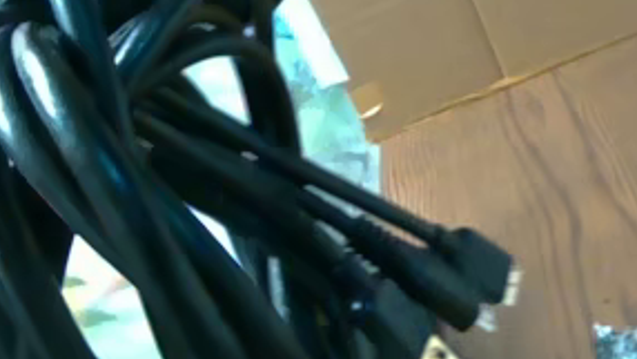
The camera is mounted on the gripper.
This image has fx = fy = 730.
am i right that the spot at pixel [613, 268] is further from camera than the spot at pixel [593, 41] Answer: Nope.
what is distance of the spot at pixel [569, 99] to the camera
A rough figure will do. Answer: ~89 cm.
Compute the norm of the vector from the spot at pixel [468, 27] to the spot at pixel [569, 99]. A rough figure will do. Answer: ~18 cm.
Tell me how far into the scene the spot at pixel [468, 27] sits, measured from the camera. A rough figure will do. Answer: ~97 cm.
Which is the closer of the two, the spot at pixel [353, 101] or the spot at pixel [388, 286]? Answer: The spot at pixel [388, 286].
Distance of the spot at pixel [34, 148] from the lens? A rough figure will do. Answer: ~11 cm.
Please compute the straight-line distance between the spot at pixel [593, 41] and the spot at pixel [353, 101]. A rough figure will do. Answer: ~35 cm.
